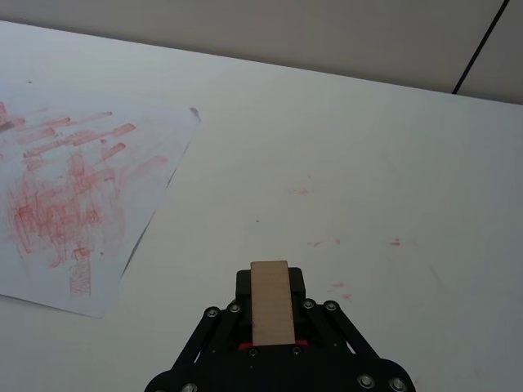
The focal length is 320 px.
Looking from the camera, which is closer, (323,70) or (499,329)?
(499,329)

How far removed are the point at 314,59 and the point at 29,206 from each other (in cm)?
34.4

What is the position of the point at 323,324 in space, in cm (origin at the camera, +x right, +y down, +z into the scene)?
(2.5, 5.3, 13.1)

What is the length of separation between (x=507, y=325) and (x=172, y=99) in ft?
1.136

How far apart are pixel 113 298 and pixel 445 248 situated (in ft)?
0.779

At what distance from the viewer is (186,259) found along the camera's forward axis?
0.226 meters

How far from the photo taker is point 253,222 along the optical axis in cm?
24.9

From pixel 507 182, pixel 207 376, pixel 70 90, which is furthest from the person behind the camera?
pixel 70 90

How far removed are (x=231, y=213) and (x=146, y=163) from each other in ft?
0.309

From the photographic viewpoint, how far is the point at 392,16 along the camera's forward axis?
0.352m

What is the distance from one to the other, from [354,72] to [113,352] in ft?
1.281

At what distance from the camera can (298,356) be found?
108 mm

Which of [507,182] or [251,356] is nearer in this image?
[251,356]

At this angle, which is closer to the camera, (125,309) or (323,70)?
(125,309)

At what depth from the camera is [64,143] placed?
0.295 metres

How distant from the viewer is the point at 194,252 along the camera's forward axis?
9.04 inches

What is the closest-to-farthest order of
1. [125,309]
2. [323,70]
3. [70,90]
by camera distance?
[125,309]
[70,90]
[323,70]

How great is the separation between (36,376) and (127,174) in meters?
0.154

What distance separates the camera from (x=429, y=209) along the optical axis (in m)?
0.264

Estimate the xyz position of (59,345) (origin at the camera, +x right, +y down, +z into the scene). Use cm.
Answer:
(-11.9, 8.8, 18.5)

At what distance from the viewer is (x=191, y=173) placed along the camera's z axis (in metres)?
0.279

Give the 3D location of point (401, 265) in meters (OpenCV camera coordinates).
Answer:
(0.099, 0.050, 0.229)

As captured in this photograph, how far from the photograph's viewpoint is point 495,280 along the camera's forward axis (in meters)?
0.225
